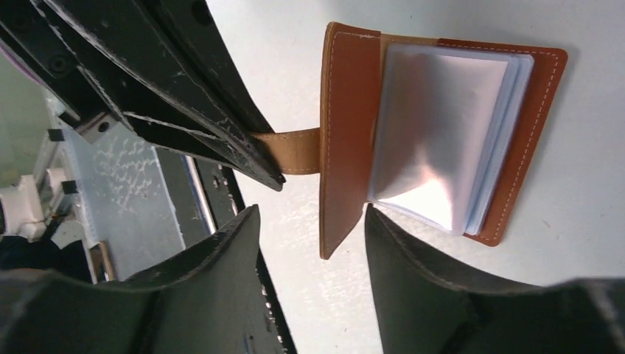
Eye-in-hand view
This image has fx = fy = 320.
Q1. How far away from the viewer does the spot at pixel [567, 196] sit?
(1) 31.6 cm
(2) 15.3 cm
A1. (2) 15.3 cm

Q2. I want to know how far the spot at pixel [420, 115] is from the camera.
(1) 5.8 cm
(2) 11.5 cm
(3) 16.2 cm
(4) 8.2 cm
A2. (3) 16.2 cm

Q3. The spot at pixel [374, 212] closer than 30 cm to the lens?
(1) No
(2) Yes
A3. (2) Yes

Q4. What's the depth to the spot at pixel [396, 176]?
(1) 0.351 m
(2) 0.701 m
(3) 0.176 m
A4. (3) 0.176 m

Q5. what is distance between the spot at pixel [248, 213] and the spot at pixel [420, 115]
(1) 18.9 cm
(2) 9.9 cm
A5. (2) 9.9 cm

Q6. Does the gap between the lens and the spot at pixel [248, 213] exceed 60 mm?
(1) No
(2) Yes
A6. (2) Yes

